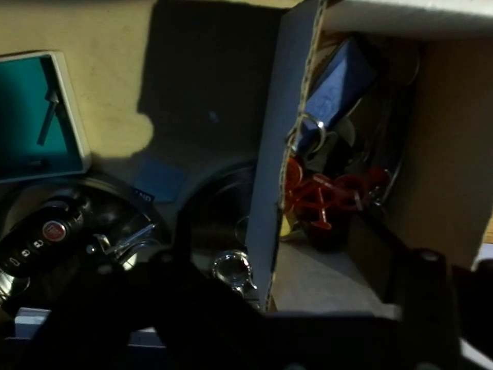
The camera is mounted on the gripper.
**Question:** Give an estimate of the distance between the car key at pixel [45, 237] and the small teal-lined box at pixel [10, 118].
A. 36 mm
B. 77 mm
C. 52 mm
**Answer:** B.

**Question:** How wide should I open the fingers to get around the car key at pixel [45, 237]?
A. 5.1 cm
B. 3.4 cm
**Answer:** B.

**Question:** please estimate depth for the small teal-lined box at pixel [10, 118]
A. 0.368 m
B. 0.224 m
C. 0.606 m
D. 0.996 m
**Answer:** B.

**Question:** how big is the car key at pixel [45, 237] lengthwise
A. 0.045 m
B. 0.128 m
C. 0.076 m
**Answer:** C.

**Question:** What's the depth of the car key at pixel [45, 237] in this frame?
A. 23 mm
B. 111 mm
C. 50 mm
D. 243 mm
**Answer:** D.

